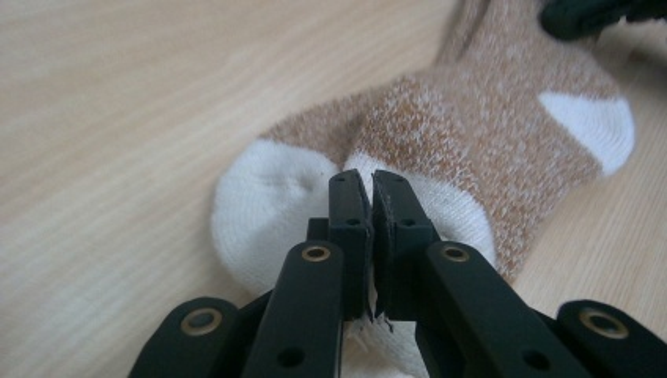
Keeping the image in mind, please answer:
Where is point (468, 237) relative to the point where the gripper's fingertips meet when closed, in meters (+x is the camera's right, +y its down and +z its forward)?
(0.036, 0.009, 0.002)

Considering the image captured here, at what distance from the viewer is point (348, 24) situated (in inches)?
8.51

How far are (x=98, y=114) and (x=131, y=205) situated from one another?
0.05m

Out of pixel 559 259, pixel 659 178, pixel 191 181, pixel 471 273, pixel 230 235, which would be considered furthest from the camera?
pixel 659 178

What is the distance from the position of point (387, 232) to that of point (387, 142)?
6.8 centimetres

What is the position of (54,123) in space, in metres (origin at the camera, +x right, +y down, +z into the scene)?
(-0.120, -0.028, 0.146)

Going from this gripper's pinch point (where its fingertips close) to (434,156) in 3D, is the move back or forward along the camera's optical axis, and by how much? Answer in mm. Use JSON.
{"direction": "forward", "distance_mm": 20}

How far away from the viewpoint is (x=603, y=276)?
167 millimetres

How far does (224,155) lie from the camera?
155 millimetres

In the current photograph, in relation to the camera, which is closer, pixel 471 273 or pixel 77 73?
pixel 471 273

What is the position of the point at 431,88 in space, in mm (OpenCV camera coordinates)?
(45, -46, 157)

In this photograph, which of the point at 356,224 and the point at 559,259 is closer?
the point at 356,224

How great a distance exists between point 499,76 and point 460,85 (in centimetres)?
2.9

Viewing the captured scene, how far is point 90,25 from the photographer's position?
0.17m

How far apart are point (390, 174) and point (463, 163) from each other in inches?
1.48

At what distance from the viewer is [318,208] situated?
0.423 feet

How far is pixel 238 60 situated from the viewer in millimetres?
183

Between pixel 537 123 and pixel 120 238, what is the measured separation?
199 mm

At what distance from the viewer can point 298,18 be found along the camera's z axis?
0.686 ft

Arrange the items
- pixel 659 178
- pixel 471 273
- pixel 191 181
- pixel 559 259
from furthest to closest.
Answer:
pixel 659 178, pixel 559 259, pixel 191 181, pixel 471 273

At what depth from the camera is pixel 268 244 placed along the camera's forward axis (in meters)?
0.12

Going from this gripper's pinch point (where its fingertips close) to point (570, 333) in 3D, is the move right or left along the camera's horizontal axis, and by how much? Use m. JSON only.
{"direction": "right", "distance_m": 0.030}

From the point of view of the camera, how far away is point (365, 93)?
188 millimetres

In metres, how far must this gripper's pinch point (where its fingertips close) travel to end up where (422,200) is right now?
0.03

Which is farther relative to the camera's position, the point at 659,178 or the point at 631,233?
the point at 659,178

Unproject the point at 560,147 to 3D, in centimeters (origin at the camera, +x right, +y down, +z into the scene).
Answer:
(11.3, -2.1, 16.9)

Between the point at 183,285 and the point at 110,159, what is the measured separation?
64mm
